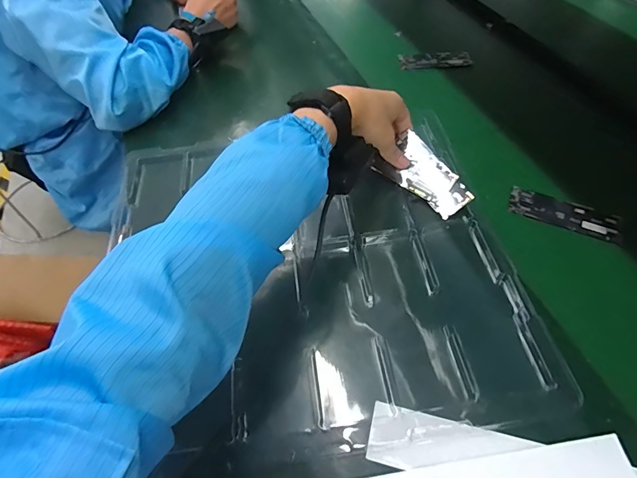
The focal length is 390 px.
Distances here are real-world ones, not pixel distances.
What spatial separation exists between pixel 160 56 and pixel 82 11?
0.365ft

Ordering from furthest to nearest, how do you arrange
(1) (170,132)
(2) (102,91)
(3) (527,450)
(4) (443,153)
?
(1) (170,132) → (2) (102,91) → (4) (443,153) → (3) (527,450)

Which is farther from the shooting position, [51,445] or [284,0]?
[284,0]

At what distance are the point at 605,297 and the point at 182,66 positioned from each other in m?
0.66

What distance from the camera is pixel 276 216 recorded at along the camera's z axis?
0.975ft

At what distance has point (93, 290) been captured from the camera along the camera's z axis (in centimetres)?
23.5

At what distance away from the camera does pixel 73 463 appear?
0.562ft

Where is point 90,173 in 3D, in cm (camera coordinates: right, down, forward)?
(-46.4, -13.3, 78.9)

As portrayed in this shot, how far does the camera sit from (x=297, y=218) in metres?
0.32

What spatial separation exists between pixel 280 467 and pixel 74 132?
72.2cm

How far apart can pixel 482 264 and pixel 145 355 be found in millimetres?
342

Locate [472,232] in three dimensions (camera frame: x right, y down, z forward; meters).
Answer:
(0.173, -0.007, 0.430)

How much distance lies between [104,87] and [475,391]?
1.973 ft

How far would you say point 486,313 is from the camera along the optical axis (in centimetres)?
39.4

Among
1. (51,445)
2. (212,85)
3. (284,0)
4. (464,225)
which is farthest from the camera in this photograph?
(284,0)

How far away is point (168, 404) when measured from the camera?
0.734ft

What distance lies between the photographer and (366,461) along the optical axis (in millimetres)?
314

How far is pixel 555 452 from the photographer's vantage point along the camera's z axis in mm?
303

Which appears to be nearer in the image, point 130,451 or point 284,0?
point 130,451

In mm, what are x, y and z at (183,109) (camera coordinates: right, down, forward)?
(-229, -220, 656)

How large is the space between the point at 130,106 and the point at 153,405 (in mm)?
498

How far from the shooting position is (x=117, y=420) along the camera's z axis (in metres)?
0.19

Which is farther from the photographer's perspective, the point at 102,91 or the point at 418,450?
the point at 102,91
